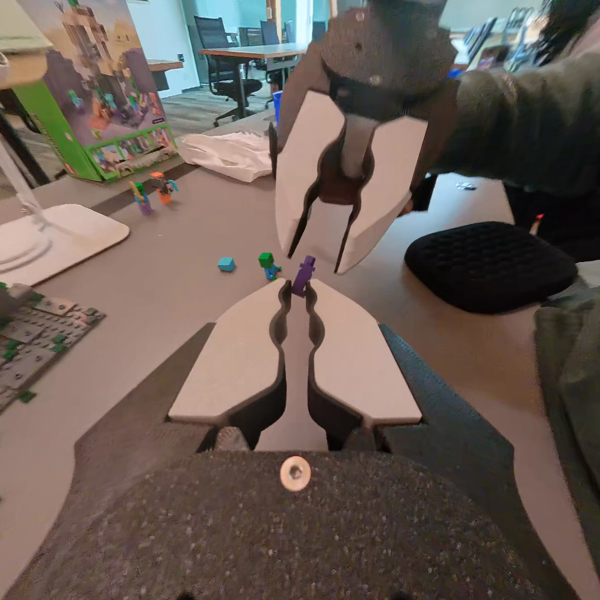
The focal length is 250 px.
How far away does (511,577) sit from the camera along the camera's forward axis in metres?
0.038

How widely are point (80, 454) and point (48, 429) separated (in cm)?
4.3

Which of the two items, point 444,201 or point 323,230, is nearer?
point 323,230

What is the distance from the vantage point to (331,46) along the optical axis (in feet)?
0.461

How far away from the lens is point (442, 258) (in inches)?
11.22

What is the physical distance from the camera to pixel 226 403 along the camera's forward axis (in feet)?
0.216

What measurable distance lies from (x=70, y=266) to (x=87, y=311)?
0.094 meters

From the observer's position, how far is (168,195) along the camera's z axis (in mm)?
404

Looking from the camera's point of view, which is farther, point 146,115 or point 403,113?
point 146,115

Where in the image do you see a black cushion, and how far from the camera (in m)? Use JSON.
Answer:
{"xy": [487, 266], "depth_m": 0.276}

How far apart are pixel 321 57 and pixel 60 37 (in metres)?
0.471

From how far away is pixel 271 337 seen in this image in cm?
8.8

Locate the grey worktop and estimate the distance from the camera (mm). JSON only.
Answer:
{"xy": [168, 292], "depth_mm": 269}

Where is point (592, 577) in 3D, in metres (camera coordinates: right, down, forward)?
(0.152, 0.144, 0.131)

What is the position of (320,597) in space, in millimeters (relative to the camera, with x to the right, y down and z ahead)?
(3, 42, 36)

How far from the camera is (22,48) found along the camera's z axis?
26.3cm

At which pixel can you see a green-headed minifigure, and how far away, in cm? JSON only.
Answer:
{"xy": [268, 265], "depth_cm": 27.4}

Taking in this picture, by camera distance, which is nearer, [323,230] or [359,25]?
[359,25]

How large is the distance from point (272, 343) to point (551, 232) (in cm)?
107.7

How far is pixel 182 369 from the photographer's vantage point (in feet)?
0.246

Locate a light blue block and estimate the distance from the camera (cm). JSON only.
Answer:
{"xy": [226, 263], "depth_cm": 28.7}
